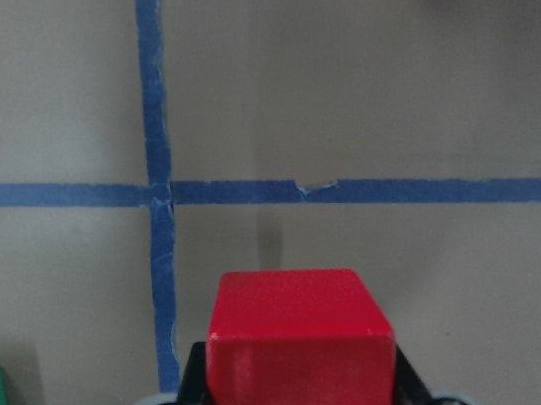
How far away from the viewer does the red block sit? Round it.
12 centimeters or so.
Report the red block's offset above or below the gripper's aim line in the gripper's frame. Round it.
Approximately 2 centimeters up.
